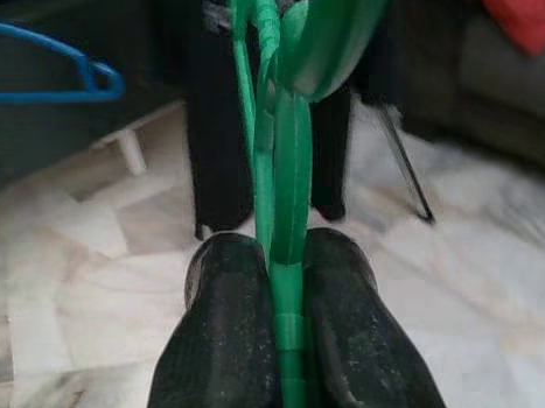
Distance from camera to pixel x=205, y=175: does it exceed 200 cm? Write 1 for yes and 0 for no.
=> 0
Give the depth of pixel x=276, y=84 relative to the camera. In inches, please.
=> Approximately 3.3 in
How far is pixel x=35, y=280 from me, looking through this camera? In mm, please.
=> Approximately 1130 mm
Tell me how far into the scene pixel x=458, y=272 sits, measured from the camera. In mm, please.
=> Approximately 1086 mm
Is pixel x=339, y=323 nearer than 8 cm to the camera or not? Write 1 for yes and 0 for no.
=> 1
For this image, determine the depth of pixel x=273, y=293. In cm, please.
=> Approximately 7.8 cm
